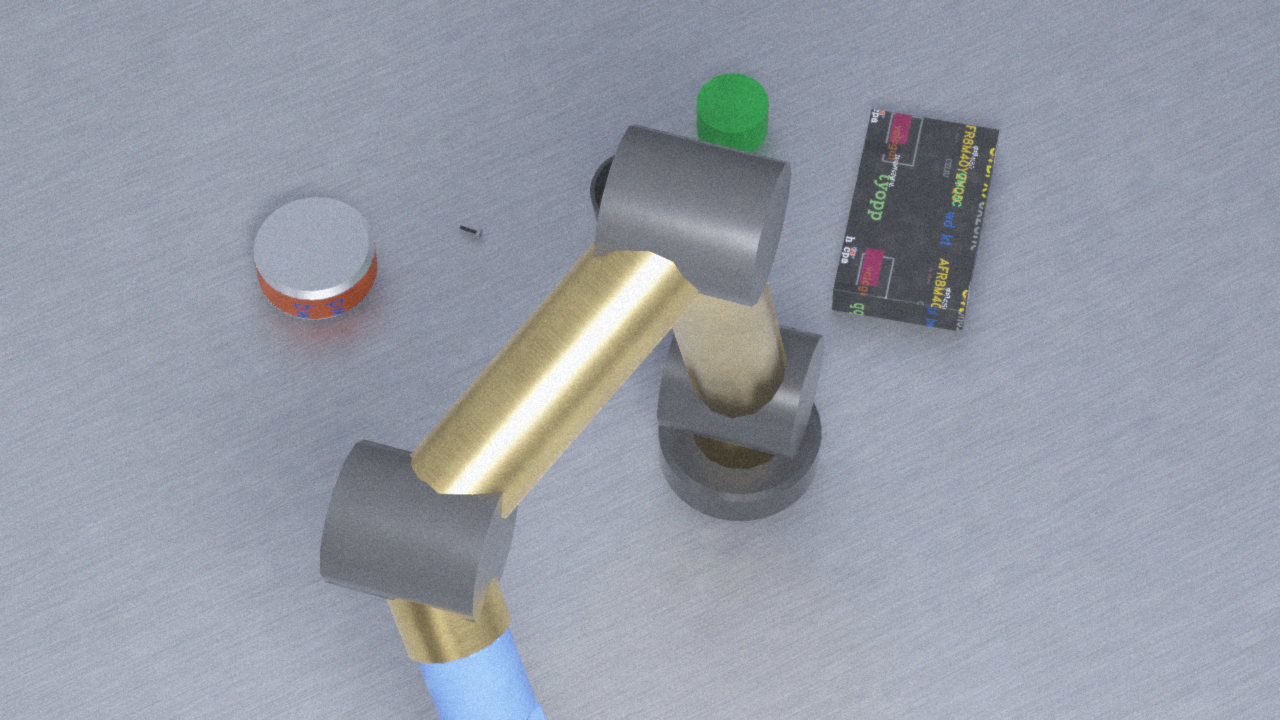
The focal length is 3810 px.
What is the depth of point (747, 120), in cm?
272.0
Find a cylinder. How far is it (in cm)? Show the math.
Location: (732, 112)
Edge pixels: (697, 101), (767, 118)
Size in the image = sqrt((767 - 697)^2 + (118 - 101)^2) = 72 px
Real size: about 5.2 cm
Distance = focal length * real size / size in the image = 3810 * 5.2 / 72 = 275.2 cm
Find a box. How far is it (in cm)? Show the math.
Location: (915, 220)
Edge pixels: (851, 207), (980, 232)
Size in the image = sqrt((980 - 851)^2 + (232 - 207)^2) = 131 px
Real size: about 9.3 cm
Distance = focal length * real size / size in the image = 3810 * 9.3 / 131 = 270.5 cm
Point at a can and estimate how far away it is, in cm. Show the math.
Location: (315, 258)
Edge pixels: (308, 198), (323, 318)
Size in the image = sqrt((323 - 308)^2 + (318 - 198)^2) = 121 px
Real size: about 8.8 cm
Distance = focal length * real size / size in the image = 3810 * 8.8 / 121 = 277.1 cm
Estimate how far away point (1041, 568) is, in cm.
256.7
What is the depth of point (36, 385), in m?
2.649
